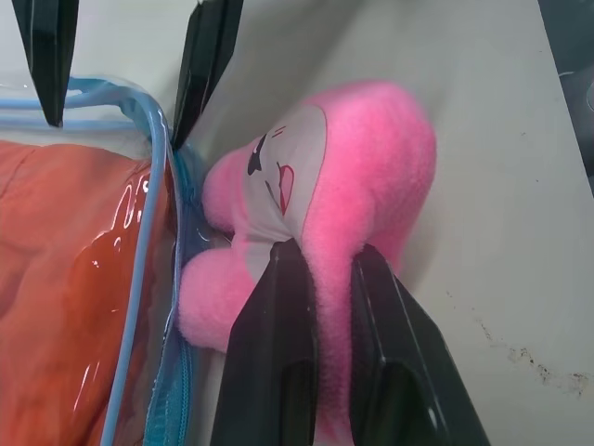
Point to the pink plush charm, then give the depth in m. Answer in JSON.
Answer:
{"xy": [325, 196], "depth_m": 0.078}

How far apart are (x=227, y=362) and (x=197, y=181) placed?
110 millimetres

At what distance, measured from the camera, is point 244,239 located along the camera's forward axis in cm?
11.6

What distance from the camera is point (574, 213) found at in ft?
0.45

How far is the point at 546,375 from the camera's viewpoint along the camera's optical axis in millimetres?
119

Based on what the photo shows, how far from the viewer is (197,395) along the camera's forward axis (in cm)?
12.4

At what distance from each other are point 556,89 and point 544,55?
0.082 ft

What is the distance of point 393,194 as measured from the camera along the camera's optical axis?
3.34 inches

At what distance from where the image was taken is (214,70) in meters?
0.13

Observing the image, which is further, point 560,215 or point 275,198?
point 560,215

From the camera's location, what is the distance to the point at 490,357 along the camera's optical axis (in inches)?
4.89

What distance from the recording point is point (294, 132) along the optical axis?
9.7cm

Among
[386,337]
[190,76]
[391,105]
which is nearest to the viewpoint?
[386,337]

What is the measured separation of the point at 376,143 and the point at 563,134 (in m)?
0.12

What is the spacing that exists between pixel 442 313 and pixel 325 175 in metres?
0.08

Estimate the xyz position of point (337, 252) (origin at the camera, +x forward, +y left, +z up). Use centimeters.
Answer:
(7.4, -0.8, -0.6)

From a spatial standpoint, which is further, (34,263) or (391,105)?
(34,263)

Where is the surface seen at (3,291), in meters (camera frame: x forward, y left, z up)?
(0.135, 0.110, -0.025)
